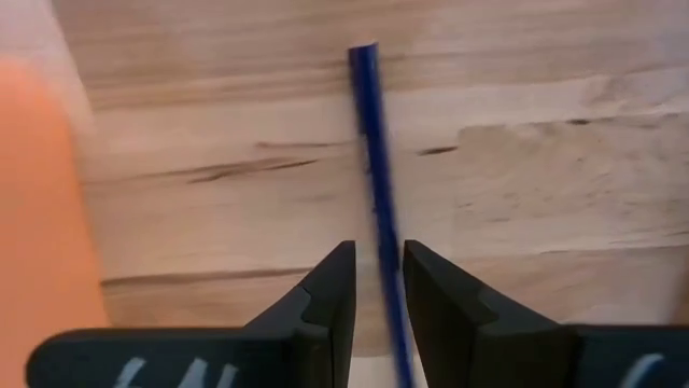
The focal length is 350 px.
Query: How far apart are the fingertips and the dark blue pen at (370, 151)?
[a] 3.3 cm
[b] 10.2 cm
[c] 7.0 cm
[d] 4.8 cm
Result: a
